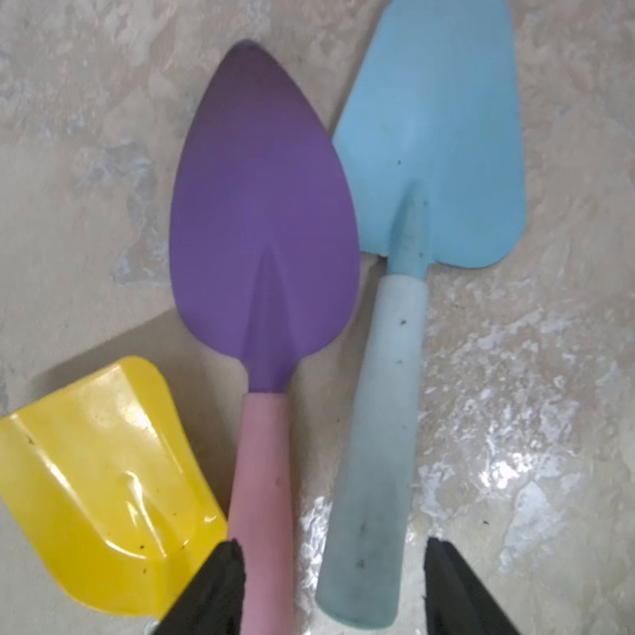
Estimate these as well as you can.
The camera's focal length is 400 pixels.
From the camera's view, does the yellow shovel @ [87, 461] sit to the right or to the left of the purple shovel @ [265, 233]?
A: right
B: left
B
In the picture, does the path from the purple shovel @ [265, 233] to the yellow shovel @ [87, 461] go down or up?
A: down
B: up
A
